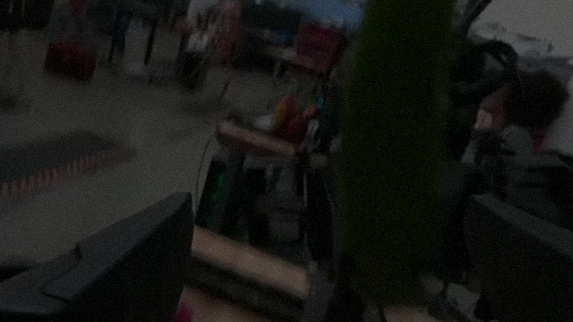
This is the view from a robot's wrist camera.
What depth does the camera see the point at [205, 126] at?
4.81 metres.
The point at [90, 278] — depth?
0.07 metres.
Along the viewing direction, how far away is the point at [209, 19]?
5.38 metres.
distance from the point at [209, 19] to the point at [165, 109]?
1.27 metres.
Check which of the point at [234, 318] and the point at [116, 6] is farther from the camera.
The point at [116, 6].
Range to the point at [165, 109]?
5.07 metres.
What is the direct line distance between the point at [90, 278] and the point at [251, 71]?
5.54 metres.
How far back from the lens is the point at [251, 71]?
5.47 metres.
